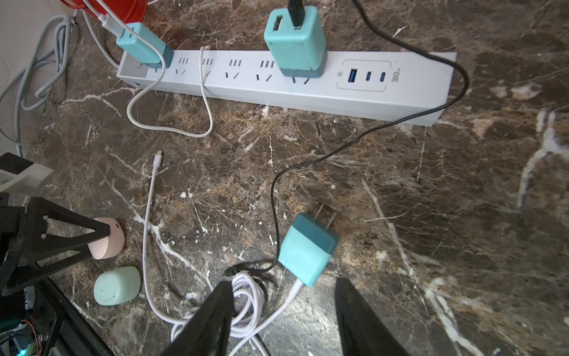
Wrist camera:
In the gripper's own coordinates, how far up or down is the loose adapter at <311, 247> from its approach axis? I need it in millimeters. down: 35 mm
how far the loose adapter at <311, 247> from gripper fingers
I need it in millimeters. 74 mm
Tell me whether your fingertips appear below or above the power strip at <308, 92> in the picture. below
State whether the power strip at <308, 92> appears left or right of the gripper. right
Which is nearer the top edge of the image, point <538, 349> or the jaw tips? the jaw tips
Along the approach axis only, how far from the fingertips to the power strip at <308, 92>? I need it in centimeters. 13.5 cm
